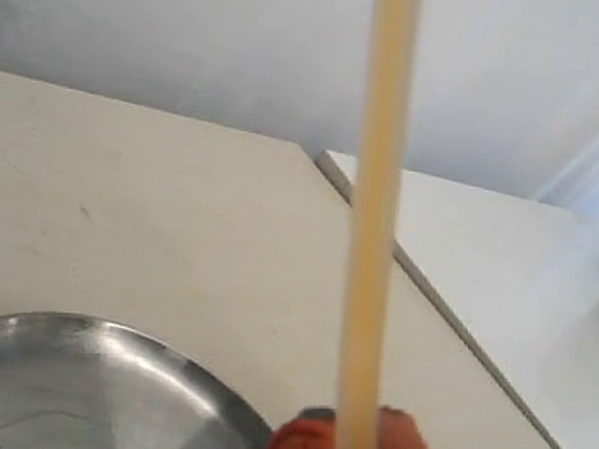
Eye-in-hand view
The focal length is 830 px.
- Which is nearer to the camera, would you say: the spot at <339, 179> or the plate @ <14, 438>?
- The plate @ <14, 438>
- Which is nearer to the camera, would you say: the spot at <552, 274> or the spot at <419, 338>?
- The spot at <419, 338>
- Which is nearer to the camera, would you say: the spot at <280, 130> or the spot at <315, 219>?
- The spot at <315, 219>
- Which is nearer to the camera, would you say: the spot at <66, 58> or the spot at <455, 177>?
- The spot at <66, 58>
